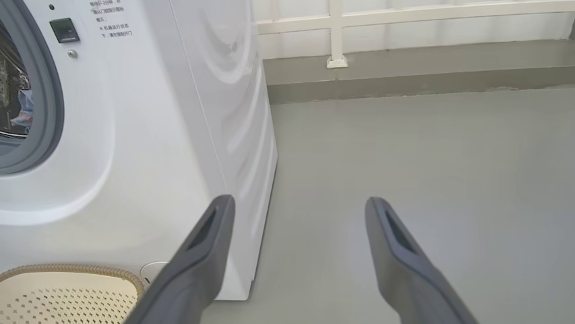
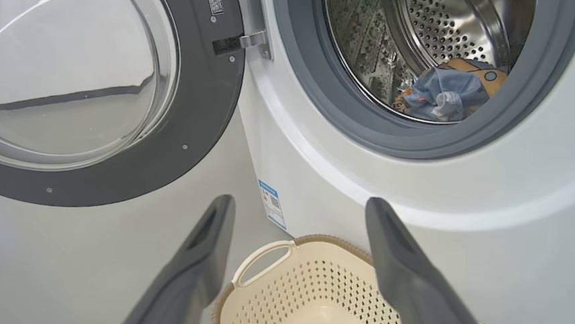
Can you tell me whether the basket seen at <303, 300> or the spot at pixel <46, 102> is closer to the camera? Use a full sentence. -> Depth-wise, of the basket seen at <303, 300> and the spot at pixel <46, 102>, the nearer is the spot at pixel <46, 102>.
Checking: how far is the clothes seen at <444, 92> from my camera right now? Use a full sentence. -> In this image, the depth of the clothes seen at <444, 92> is roughly 14.8 inches.
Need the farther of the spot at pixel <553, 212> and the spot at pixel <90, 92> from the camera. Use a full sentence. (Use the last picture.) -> From the camera's viewpoint, the farther of the spot at pixel <553, 212> and the spot at pixel <90, 92> is the spot at pixel <90, 92>.
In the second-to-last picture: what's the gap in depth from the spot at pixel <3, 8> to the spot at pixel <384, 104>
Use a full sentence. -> Behind the spot at pixel <3, 8>, at a greater camera distance, sits the spot at pixel <384, 104>, by 30.9 inches.
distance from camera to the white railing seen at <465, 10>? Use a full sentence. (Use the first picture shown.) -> From the lens, the white railing seen at <465, 10> is about 39.0 inches away.
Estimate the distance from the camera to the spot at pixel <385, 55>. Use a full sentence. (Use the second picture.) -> The spot at pixel <385, 55> lies at roughly 21.8 inches from the camera.
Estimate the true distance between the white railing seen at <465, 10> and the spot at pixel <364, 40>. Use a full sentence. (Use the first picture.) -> In the real scene, the white railing seen at <465, 10> and the spot at pixel <364, 40> are separated by 12.8 inches, point to point.
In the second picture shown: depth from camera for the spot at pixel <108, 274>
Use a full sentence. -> Seen from the camera, the spot at pixel <108, 274> lies at a depth of 26.4 inches.
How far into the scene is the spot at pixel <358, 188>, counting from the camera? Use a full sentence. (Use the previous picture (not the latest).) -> Measured from the camera, the spot at pixel <358, 188> is 29.4 inches away.
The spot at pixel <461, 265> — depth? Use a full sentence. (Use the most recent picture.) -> The camera is separated from the spot at pixel <461, 265> by 13.8 inches.
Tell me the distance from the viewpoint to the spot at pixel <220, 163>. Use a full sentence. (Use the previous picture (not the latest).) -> The spot at pixel <220, 163> sits 17.0 inches from the camera.
